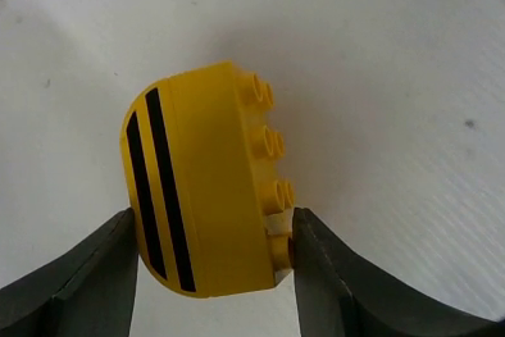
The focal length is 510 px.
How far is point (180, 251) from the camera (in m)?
0.138
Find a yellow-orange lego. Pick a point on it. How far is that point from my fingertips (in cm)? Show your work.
Where the fingertips would meet: at (216, 221), depth ≈ 14.9 cm
Yellow-orange lego: at (210, 200), depth ≈ 13.7 cm
Ahead = object depth - fingertip depth = 13.7 - 14.9 = -1.2 cm
Right of the fingertips ≈ -0.1 cm
Down from the fingertips ≈ -0.7 cm
Distance = √(ahead² + right² + down²) = √((-1.2)² + (-0.1)² + (-0.7)²) = 1.4 cm
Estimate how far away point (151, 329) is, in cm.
19.9
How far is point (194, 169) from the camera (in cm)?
13.8
